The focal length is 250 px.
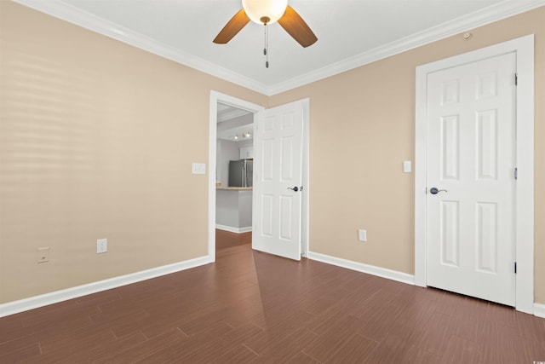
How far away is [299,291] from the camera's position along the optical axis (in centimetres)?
243

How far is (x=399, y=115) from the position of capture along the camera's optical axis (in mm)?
2729

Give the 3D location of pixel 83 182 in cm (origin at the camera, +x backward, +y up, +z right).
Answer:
(-233, 0, -172)

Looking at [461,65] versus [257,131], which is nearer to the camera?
[461,65]

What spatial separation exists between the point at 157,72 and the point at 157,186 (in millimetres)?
1268

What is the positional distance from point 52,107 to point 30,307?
5.38ft

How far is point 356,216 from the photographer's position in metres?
3.05

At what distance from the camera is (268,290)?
245 centimetres

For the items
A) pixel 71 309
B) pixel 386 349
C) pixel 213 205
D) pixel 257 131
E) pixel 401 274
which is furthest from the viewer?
pixel 257 131

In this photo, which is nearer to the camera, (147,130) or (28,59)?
(28,59)

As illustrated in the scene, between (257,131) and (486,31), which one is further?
(257,131)

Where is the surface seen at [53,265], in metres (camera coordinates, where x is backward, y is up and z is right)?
(-2.16, -0.71, -1.86)

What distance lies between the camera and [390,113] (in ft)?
9.18

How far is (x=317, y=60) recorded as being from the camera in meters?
3.10

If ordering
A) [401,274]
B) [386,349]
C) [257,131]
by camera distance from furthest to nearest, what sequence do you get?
[257,131] → [401,274] → [386,349]

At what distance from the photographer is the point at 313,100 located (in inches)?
138

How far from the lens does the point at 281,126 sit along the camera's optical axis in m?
3.69

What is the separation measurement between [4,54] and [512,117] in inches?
161

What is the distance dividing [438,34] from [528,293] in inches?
94.2

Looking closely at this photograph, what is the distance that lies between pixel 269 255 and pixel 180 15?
301 cm

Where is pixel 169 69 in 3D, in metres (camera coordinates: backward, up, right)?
(-2.92, 1.29, -1.19)

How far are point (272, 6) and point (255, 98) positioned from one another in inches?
86.0

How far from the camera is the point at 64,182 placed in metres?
2.22
